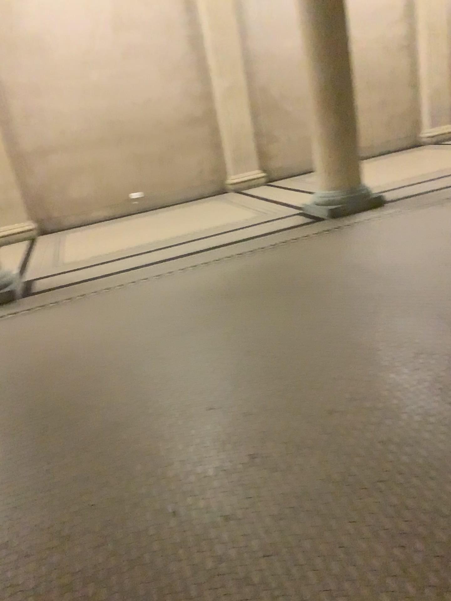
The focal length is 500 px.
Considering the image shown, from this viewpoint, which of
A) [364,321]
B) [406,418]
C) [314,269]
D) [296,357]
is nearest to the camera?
[406,418]

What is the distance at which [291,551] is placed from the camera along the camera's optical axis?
1.63 metres

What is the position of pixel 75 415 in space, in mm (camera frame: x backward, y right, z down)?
(-2703, -806, 658)

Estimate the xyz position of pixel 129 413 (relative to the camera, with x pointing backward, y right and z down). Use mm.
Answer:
(-2621, -499, 625)

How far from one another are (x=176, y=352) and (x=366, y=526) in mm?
1776

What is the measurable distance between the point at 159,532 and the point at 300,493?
0.54m

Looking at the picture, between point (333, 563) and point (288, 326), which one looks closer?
point (333, 563)

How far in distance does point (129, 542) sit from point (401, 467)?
105 cm

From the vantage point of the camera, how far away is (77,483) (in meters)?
2.15

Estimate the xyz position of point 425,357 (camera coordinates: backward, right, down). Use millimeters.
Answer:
(-2602, 1044, 328)

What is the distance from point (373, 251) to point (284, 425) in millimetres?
2535

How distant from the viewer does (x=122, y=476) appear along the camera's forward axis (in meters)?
2.15

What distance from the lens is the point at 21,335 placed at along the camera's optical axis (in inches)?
159

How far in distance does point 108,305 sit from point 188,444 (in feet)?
7.69

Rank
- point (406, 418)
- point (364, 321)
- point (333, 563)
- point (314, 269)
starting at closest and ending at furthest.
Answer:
point (333, 563)
point (406, 418)
point (364, 321)
point (314, 269)

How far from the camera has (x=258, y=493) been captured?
1.91m

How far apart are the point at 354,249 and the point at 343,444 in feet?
9.07

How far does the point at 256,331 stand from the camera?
3.29 metres

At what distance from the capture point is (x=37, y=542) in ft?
6.16

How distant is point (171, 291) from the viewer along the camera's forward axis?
442 centimetres

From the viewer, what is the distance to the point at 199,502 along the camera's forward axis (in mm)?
1915

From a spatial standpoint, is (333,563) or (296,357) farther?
(296,357)

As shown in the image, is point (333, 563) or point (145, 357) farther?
point (145, 357)
